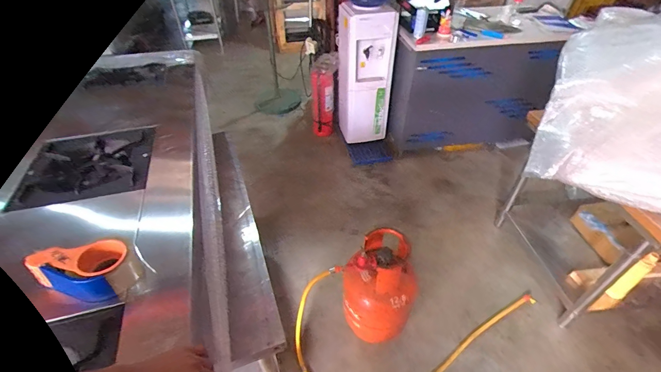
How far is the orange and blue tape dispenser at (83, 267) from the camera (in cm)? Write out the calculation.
Opposite edges: (36, 281), (138, 264)
Actual size ≈ 18.7 cm
Size in pixels = √((138 - 36)² + (281 - 264)²) = 103 px
Focal length ≈ 330 px
Distance = focal length × actual size / size in pixels = 330 × 18.7 / 103 = 59.9 cm
